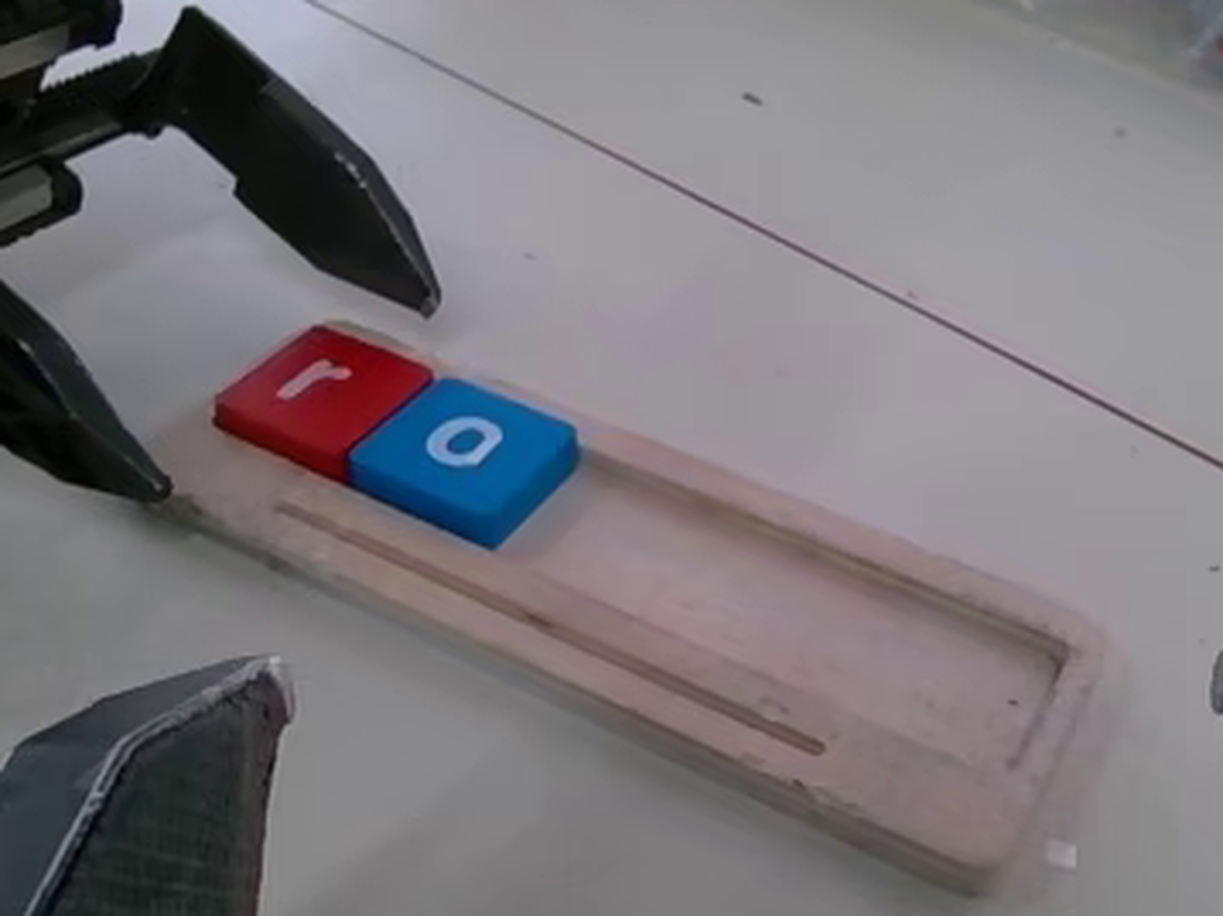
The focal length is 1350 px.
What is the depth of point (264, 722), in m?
0.099
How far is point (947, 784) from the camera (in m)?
0.197
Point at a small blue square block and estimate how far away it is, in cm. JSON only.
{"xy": [459, 456], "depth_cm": 23.8}
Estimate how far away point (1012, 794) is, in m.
0.196
